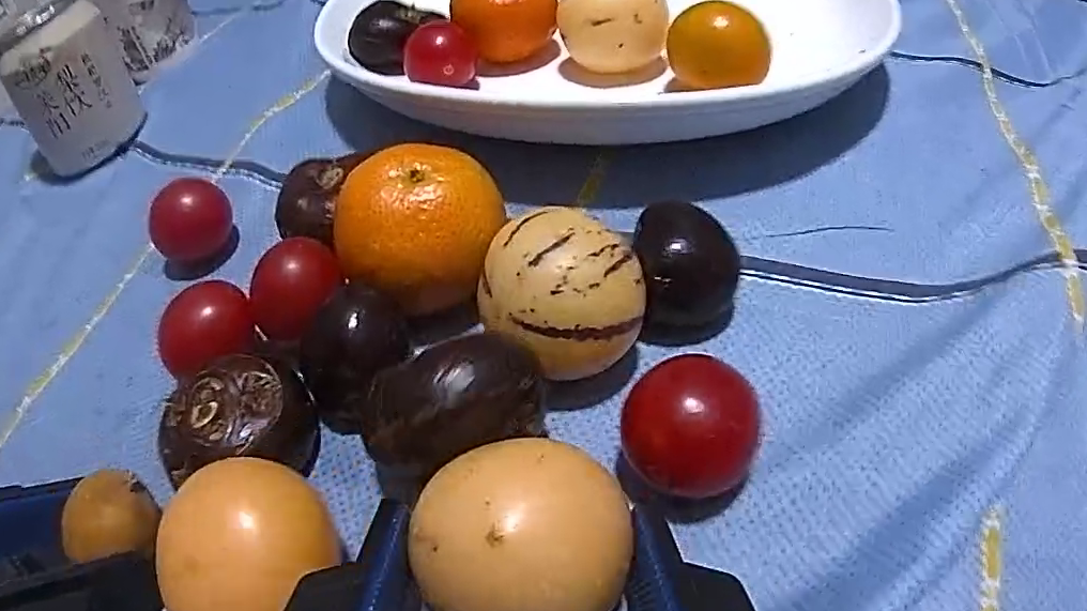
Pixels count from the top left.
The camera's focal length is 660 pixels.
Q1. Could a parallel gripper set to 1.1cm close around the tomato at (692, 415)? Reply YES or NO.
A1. NO

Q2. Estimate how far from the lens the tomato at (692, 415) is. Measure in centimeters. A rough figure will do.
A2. approximately 12cm

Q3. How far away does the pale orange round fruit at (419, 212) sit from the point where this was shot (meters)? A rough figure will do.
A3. approximately 0.16m

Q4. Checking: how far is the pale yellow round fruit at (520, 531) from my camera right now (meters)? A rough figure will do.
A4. approximately 0.10m

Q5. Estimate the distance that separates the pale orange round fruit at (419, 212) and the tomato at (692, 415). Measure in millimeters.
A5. approximately 81mm

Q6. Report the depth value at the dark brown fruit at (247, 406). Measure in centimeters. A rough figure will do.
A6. approximately 15cm

